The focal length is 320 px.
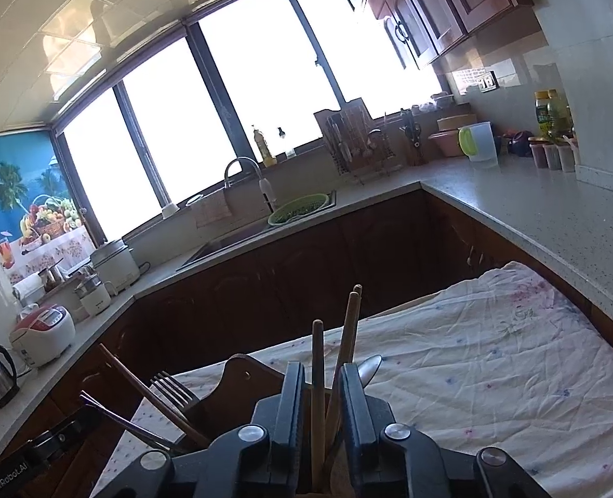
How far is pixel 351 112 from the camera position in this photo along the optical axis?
1455 mm

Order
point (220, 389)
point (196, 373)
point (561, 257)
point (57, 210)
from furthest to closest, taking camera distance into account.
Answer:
1. point (57, 210)
2. point (196, 373)
3. point (561, 257)
4. point (220, 389)

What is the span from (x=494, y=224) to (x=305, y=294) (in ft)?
3.018

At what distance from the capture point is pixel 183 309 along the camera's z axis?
1.442 meters

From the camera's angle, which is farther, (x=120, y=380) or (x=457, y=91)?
(x=457, y=91)

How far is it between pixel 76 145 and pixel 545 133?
2.885 meters

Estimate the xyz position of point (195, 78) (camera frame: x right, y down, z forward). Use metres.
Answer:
(-0.727, -1.145, 1.806)

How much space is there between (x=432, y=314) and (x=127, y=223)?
229.2cm

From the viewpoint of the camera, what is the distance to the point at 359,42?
5.446 ft

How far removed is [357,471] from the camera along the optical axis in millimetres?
64

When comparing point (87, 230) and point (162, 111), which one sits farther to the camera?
point (87, 230)

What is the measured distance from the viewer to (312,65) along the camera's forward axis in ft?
5.700

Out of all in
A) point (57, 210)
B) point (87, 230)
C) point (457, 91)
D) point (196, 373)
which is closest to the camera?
point (196, 373)

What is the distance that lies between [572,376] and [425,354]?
0.201 meters

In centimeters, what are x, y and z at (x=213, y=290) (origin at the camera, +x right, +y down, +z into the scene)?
(-42.1, 17.9, 139.5)

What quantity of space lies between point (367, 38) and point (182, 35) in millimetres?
1177

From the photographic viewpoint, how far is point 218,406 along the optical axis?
23.5 cm

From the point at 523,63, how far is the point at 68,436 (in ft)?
4.848

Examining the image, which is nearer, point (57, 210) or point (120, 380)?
point (120, 380)

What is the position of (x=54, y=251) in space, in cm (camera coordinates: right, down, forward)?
(-169.4, -4.9, 166.8)

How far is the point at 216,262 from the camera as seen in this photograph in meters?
1.350

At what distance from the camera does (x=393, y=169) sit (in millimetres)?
1561

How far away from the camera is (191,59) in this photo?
1.763 meters
